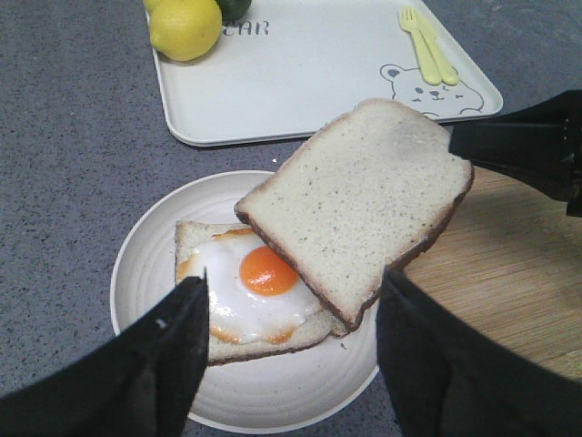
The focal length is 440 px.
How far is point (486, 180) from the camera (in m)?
0.422
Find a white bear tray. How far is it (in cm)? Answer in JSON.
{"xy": [292, 67], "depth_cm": 50.9}
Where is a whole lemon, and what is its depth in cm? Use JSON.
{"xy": [185, 26], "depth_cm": 44.5}
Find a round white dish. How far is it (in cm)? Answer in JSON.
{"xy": [287, 391], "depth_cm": 29.1}
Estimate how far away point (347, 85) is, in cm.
50.5
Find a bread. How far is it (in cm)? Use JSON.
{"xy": [366, 195], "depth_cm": 27.2}
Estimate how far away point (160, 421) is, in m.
0.084
